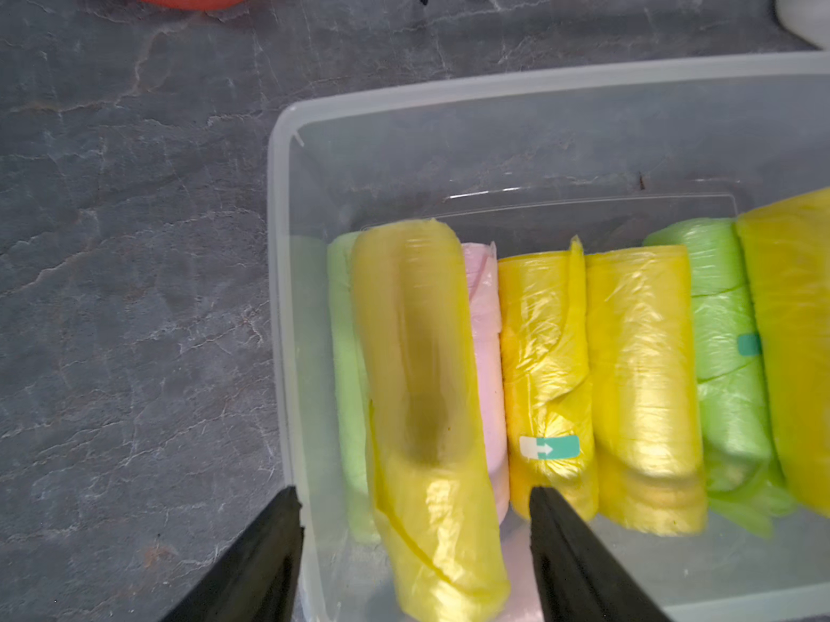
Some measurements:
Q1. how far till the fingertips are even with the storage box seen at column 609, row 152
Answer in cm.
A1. 15.9

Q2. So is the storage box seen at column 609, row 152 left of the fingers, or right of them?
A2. right

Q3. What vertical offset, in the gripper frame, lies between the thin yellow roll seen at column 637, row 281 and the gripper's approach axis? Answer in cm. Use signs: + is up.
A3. 2.2

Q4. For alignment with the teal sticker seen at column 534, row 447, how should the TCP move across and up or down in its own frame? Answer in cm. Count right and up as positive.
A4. 6.2, -4.9

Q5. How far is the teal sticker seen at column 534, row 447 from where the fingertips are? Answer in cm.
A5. 10.3

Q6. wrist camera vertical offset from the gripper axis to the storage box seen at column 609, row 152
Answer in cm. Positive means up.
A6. 7.1

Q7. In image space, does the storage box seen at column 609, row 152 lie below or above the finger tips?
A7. above

